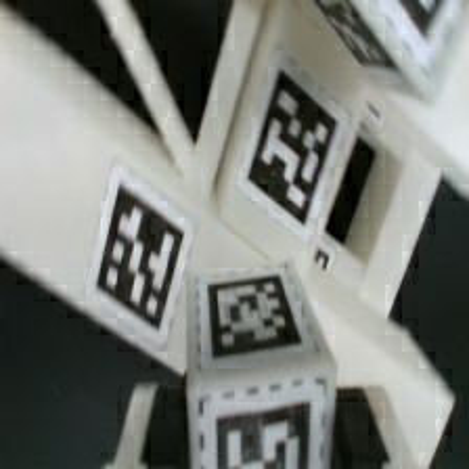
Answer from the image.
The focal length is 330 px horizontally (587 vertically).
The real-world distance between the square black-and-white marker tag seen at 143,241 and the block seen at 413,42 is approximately 74 mm.
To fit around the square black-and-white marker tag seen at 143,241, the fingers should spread 25 mm.
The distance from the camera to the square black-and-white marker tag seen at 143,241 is 98 mm.
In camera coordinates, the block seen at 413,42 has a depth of 66 mm.
